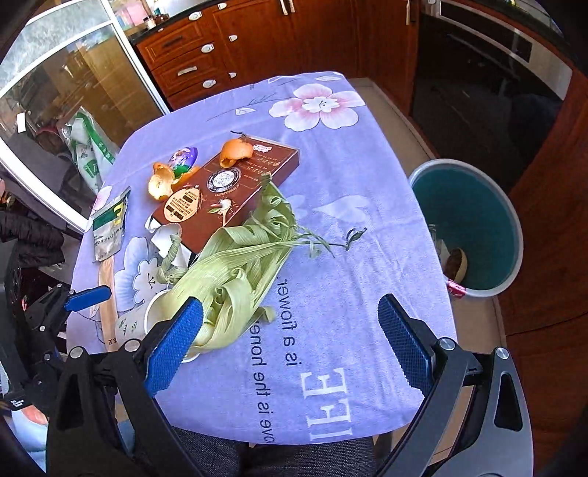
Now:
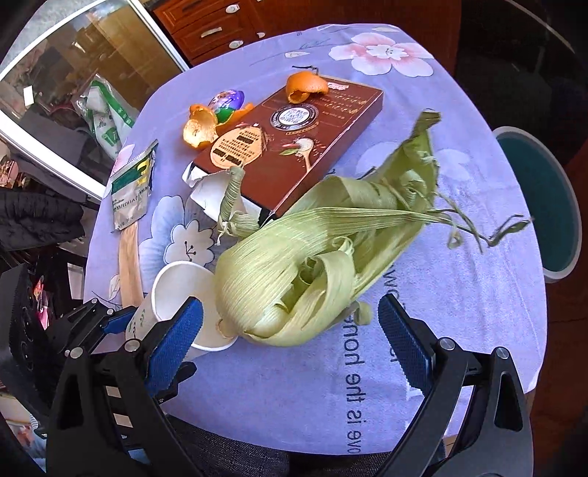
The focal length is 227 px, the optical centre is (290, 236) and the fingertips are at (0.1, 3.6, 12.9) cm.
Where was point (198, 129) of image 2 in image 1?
[160, 182]
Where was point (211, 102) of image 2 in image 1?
[170, 160]
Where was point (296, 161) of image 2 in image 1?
[217, 218]
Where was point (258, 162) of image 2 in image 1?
[194, 218]
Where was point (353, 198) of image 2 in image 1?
[236, 241]
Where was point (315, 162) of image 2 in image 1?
[229, 218]
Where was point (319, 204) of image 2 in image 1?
[217, 249]
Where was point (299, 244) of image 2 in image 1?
[210, 280]
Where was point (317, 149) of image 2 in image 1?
[232, 208]
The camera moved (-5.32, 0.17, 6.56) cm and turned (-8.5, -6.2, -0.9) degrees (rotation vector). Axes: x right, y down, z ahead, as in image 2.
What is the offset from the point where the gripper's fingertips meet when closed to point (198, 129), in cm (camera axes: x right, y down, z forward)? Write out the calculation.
Same point in image 1: (160, 182)
Lens distortion: too large to triangulate
Depth by eye ≈ 23.3 cm
Right of the camera ≈ -11.0 cm
Down from the camera ≈ -12.8 cm
From the fingertips = (right, down, depth) - fingertips = (-11.0, -12.8, 23.3) - (0.1, 3.6, 12.9) = (-11.1, -16.4, 10.4) cm
Is that point where the fingertips would close? no
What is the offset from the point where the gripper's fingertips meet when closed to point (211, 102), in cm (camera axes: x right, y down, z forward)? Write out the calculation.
Same point in image 1: (170, 160)
Lens distortion: too large to triangulate
Depth by eye ≈ 24.3 cm
Right of the camera ≈ -10.3 cm
Down from the camera ≈ -17.3 cm
From the fingertips = (right, down, depth) - fingertips = (-10.3, -17.3, 24.3) - (0.1, 3.6, 12.9) = (-10.4, -20.9, 11.4) cm
Is that point where the fingertips would close? no
